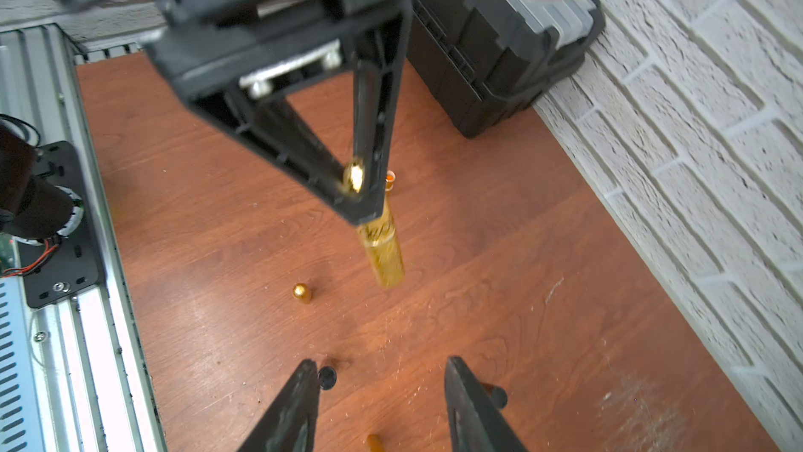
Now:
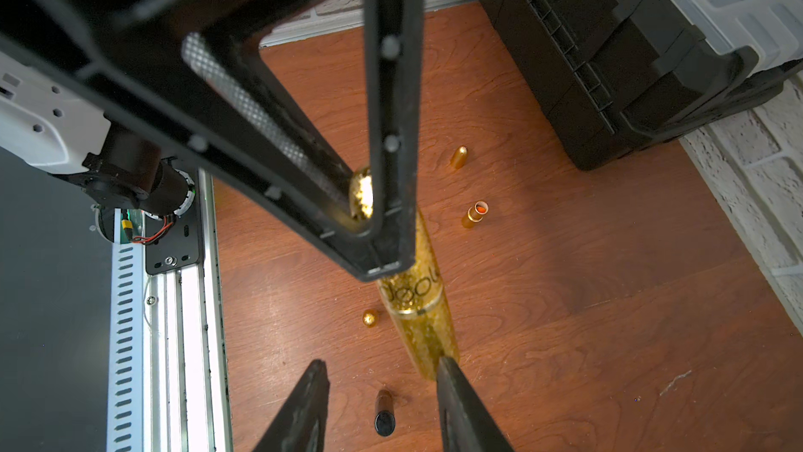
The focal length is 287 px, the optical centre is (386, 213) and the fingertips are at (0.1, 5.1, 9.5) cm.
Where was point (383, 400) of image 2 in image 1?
[327, 368]
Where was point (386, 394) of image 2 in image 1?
[329, 362]
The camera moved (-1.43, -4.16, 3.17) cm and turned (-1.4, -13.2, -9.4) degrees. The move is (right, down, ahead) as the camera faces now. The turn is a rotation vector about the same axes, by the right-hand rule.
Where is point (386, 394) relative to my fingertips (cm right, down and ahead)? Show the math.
Same point in image 1: (329, 362)
Lens distortion: small
Without the rotation = (329, 362) rotated by (1.4, 13.2, 9.4) degrees = (374, 344)
Shift in y = 344 − 394 = -50 px
Pixels from centre = 344 − 213 = 131 px
Depth = (focal length × move down − pixels from centre × move ahead) / shift = (287 × (-4.16) − 131 × 3.17) / (-50) = (-1193.92 − 415.27) / (-50) = -1609.19 / (-50) = 32.2 cm
Right of the camera ≈ 0.0 cm
Down from the camera ≈ 18.9 cm
From the fingertips = (right, down, depth) − fingertips = (0.0, 18.9, 32.2) − (0.1, 5.1, 9.5) = (-0.1, 13.8, 22.7) cm
Between the fingers? no
